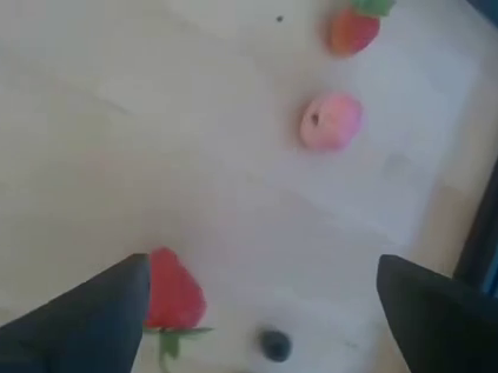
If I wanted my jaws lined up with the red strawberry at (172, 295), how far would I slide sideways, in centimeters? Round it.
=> 4 cm to the left
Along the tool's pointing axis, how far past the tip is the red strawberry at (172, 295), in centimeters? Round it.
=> around 5 cm
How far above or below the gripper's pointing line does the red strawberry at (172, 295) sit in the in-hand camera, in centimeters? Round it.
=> 4 cm down
